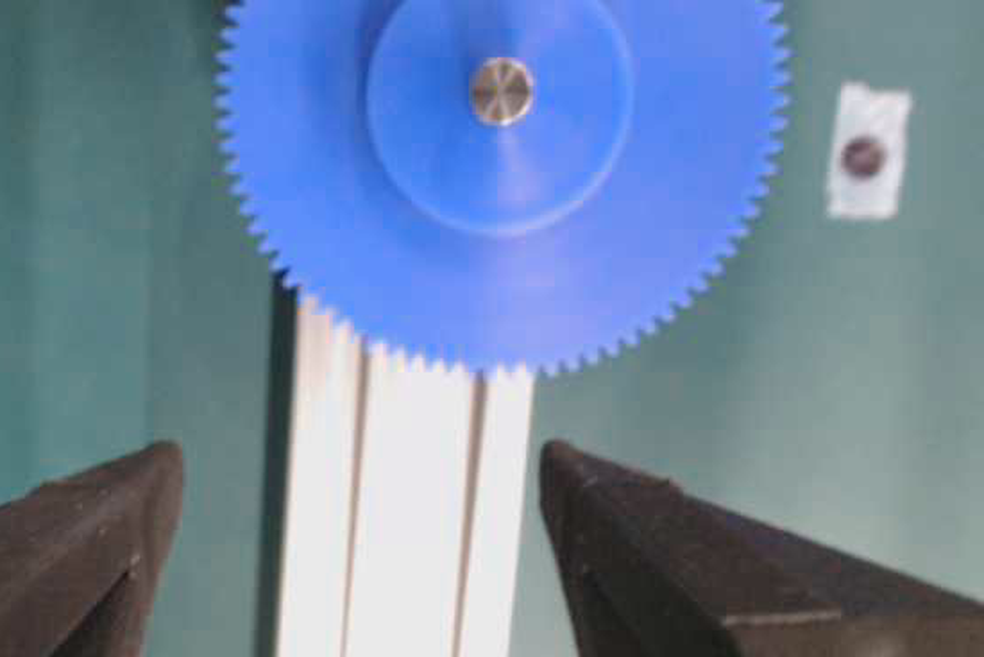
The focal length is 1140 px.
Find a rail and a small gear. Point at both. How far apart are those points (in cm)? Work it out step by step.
Rail: pixel (392, 589), depth ≈ 33.4 cm
Small gear: pixel (374, 251), depth ≈ 25.4 cm
Gap across the image ≈ 8.7 cm
Depth gap = 33.4 - 25.4 = 8.0 cm
Distance = sqrt(gap across the image^2 + depth gap^2) = sqrt(8.7^2 + 8.0^2) = 11.8 cm
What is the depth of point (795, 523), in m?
0.338
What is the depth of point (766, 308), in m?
0.331
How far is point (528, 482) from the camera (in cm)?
33.8
